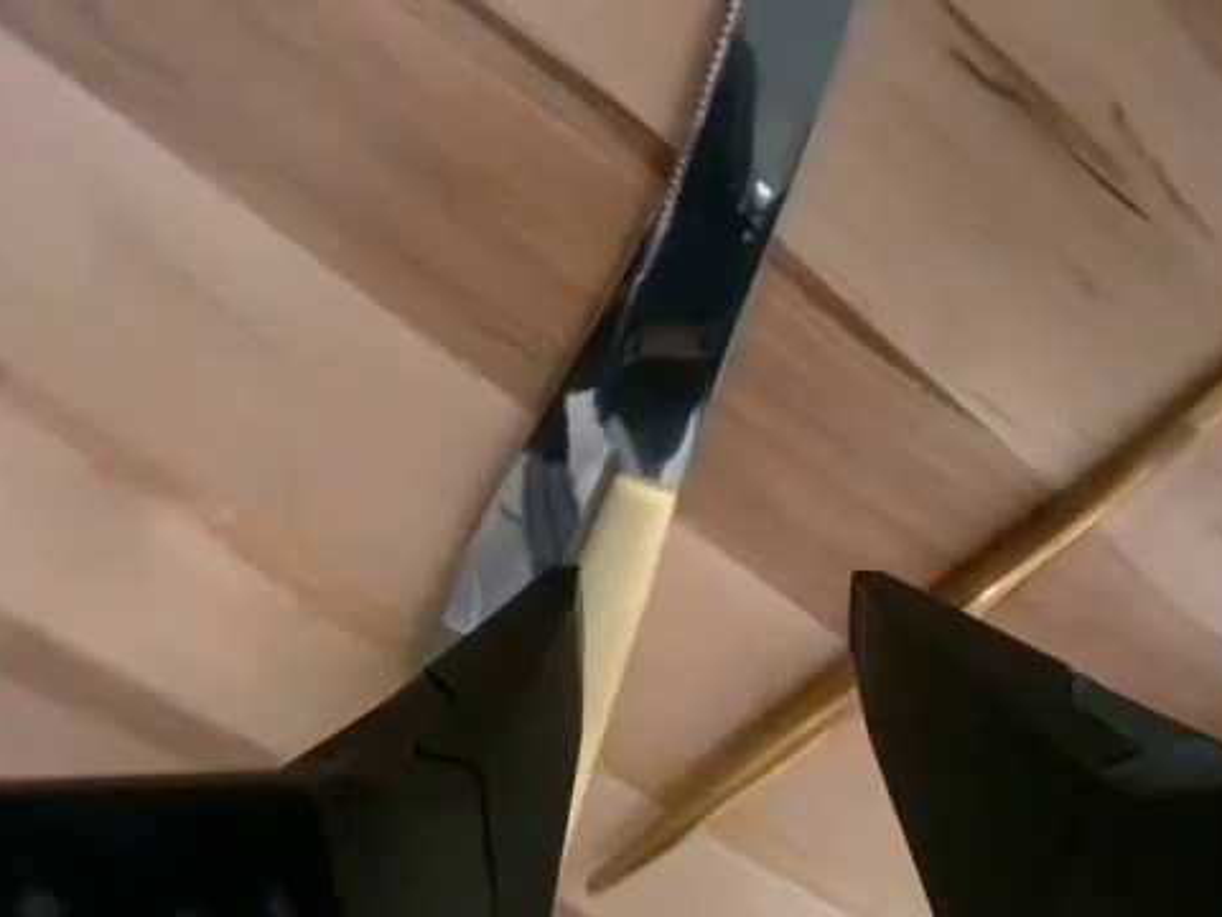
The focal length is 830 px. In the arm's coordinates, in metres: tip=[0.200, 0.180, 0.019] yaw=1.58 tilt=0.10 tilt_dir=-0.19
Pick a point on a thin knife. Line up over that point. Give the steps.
Thin knife: pixel (584, 497)
Where the gripper would land: (729, 498)
Error right in the image ≈ -0.023 m
Error up in the image ≈ 0.001 m
Image right, in the arm's axes = (cos(yaw), sin(yaw)) = (cos(1.58), sin(1.58)) = (-0.009, 1.000)
Image up, in the arm's axes = (-sin(yaw), cos(yaw)) = (-1.000, -0.009)
Move = error right * image right + error up * image up = -0.023 * (-0.009, 1.000) + 0.001 * (-1.000, -0.009) = (-0.001, -0.023) m
Target = tip + move = (0.200, 0.180) + (-0.001, -0.023) = (0.199, 0.157) m
Distance to move = sqrt((-0.001)^2 + (-0.023)^2) = 0.023 m
Lined up already (within 0.02 m)? 0.023 >= 0.02, so no
